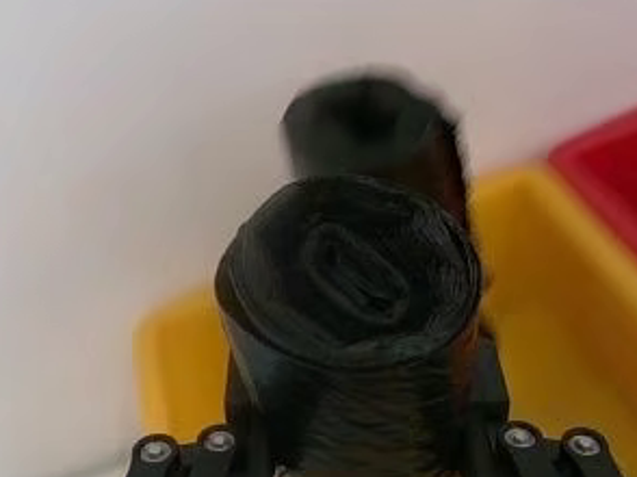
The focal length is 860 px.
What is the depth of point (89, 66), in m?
0.275
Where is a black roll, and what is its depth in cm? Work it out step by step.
Pixel: (367, 124)
Edge pixels: (287, 109), (462, 161)
Size in pixels = √((462 - 287)² + (161 - 109)²) = 183 px
Real size ≈ 5.0 cm
Distance from the camera = focal length × real size / size in pixels = 860 × 5.0 / 183 = 23.5 cm
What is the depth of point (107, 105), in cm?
28.3
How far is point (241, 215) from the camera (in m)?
0.320
